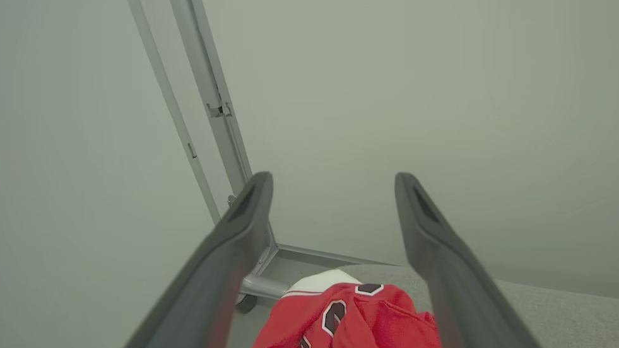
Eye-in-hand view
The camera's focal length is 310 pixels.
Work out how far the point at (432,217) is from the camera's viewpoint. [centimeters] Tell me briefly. Measured from the camera, the point at (432,217) is 8.3 centimeters away.
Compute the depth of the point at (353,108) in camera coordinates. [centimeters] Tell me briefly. In camera coordinates, the point at (353,108) has a depth of 59.3 centimeters.
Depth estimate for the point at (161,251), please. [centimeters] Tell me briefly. The point at (161,251) is at a depth of 57.8 centimeters.
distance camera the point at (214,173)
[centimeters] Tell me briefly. The point at (214,173) appears at a camera distance of 72.9 centimeters.
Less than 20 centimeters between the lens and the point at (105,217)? Nope
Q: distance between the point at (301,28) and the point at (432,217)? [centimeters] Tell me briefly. The straight-line distance between the point at (301,28) and the point at (432,217) is 54.9 centimeters.
